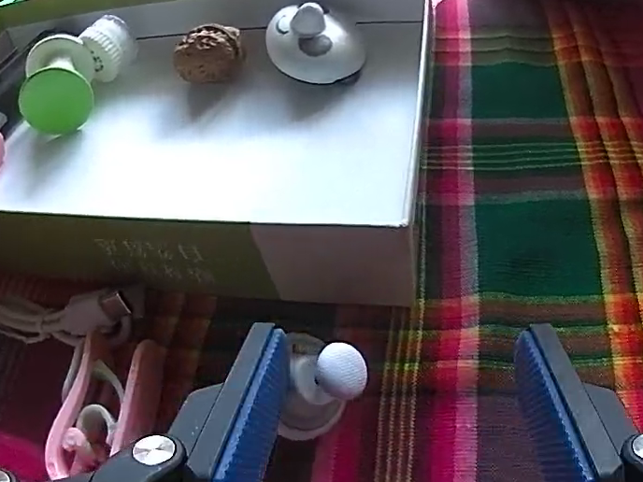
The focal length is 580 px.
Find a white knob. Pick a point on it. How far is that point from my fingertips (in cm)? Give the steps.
Where the fingertips would meet: at (401, 351), depth ≈ 12.9 cm
White knob: at (341, 374), depth ≈ 11.5 cm
Forward = object depth − fingertip depth = 11.5 − 12.9 = -1.4 cm
Right of the fingertips ≈ -1.3 cm
Down from the fingertips ≈ 0.1 cm
Total distance = √(forward² + right² + down²) = √((-1.4)² + (-1.3)² + 0.1²) = 1.9 cm
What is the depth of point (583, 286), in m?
0.156
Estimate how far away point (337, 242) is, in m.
0.135
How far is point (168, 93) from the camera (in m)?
0.229
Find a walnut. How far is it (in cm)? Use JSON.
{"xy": [206, 57], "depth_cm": 21.4}
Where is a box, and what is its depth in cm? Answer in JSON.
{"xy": [268, 184], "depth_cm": 19.0}
